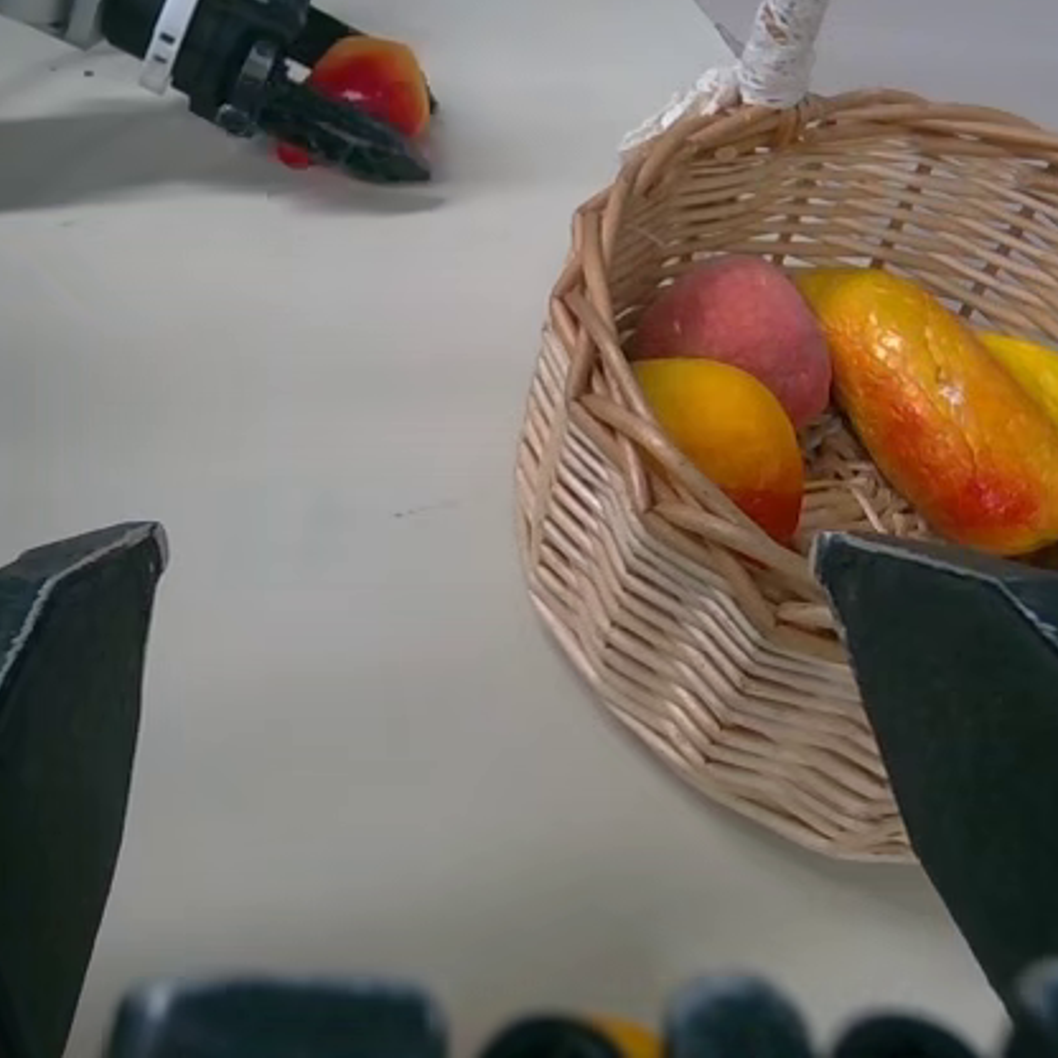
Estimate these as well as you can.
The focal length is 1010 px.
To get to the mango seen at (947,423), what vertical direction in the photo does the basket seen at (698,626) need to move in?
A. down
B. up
B.
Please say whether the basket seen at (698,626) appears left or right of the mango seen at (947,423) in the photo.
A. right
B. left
B.
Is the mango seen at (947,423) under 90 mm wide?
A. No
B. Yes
B.
